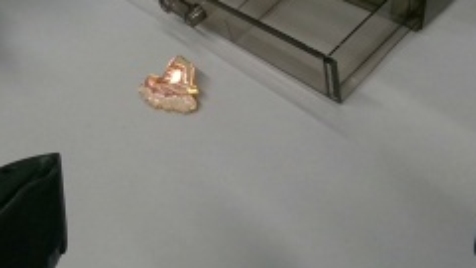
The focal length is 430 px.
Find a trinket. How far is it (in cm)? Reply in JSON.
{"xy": [171, 84], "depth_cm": 24.0}
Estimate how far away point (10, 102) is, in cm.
27.9
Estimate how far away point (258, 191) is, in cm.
19.7
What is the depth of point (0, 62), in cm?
30.9
